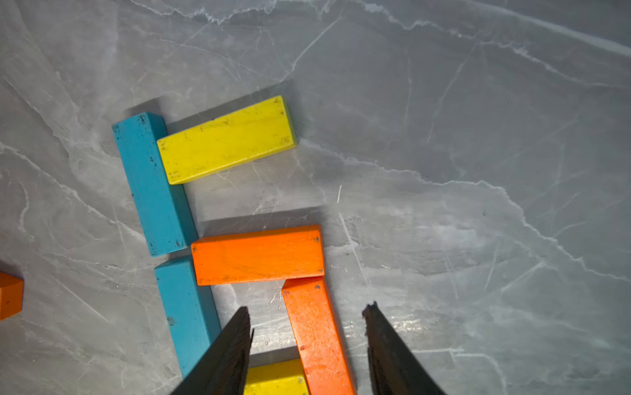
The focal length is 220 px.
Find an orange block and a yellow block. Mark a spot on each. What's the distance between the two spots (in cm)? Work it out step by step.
Orange block: pixel (281, 254), depth ≈ 14.5 cm
Yellow block: pixel (253, 133), depth ≈ 14.0 cm
Offset across the image ≈ 7.4 cm
Depth offset = 14.5 - 14.0 = 0.5 cm
Straight-line distance = √(offset across the image² + depth offset²) = √(7.4² + 0.5²) = 7.4 cm
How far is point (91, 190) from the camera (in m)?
0.177
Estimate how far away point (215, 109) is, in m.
0.157
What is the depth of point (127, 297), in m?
0.181
